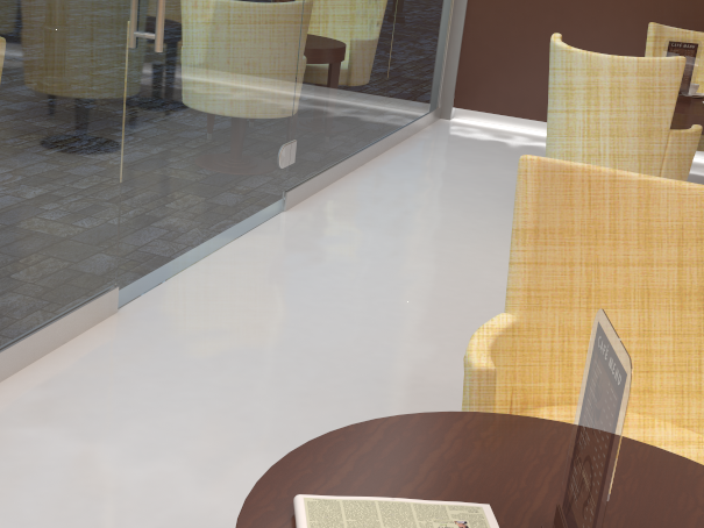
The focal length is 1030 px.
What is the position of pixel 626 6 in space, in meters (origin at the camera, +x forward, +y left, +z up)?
(7.57, -2.00, 1.88)

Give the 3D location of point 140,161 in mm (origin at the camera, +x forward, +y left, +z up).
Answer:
(3692, 767, 373)

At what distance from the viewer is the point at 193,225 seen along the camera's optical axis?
4244 millimetres

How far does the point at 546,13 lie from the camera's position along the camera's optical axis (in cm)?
777

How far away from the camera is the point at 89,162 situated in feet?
11.0

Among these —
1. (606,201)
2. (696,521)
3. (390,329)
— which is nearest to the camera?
(696,521)

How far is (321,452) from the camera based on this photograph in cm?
159

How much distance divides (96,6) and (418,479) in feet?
7.21

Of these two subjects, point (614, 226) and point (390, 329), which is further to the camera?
point (390, 329)

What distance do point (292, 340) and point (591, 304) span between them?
5.15 ft

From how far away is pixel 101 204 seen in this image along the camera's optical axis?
11.5 feet

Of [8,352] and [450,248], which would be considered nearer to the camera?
[8,352]

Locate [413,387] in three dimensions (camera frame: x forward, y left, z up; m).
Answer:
(3.45, -0.20, -0.41)

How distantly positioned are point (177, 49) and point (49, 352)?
4.01ft

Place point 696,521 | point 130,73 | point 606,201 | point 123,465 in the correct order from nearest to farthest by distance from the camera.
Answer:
point 696,521, point 606,201, point 123,465, point 130,73

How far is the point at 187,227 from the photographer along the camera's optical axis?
4.19 metres

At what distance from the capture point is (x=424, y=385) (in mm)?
3471

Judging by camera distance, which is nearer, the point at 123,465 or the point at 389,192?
the point at 123,465

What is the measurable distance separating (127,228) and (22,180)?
0.71 metres

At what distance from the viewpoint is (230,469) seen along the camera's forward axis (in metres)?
2.82

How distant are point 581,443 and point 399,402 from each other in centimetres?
196

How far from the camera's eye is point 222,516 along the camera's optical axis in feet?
8.52

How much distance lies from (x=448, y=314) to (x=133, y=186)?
134 cm
